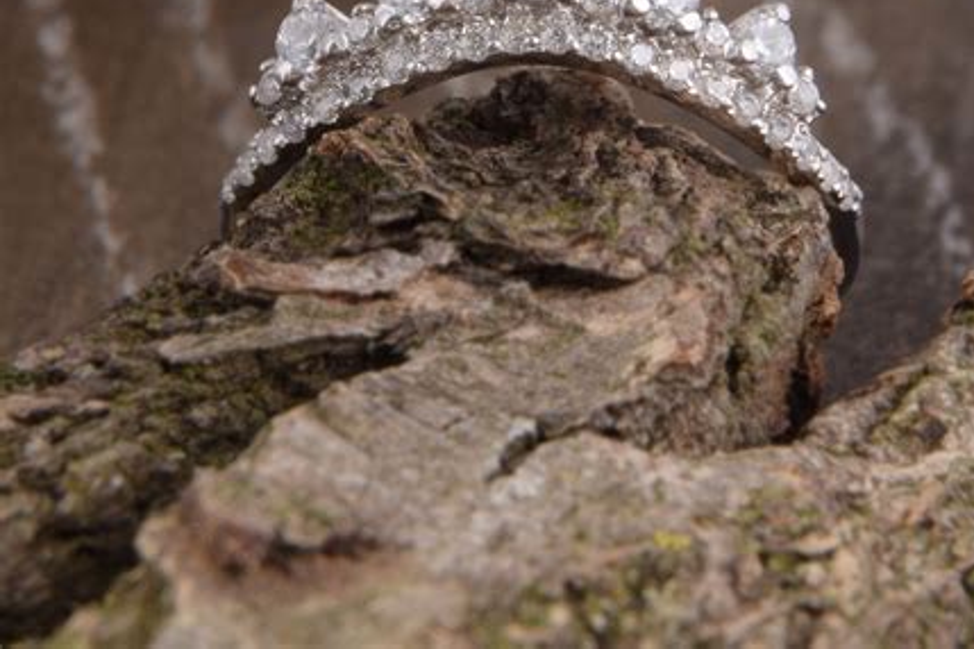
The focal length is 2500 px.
From the lens, the ring located at (548,35) is about 7.9 cm away.
Of the surface at (343,271) and the surface at (841,73), the camera is farther from the surface at (841,73).
The range from the camera to the surface at (402,477) is 6.3 cm.
The depth at the surface at (85,464) is 6.5 cm.
distance from the surface at (85,464) to the ring located at (548,35) is roughly 2.2 cm
